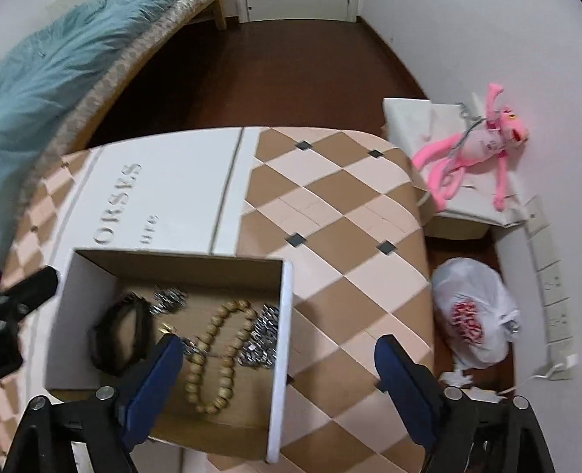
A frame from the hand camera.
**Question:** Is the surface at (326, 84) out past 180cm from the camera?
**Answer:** no

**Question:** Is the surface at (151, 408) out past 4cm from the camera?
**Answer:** yes

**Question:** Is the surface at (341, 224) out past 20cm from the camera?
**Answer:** yes

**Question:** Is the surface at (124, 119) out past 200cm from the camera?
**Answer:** no

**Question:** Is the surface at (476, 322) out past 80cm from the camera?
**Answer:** no

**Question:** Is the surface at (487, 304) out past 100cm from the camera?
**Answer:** no

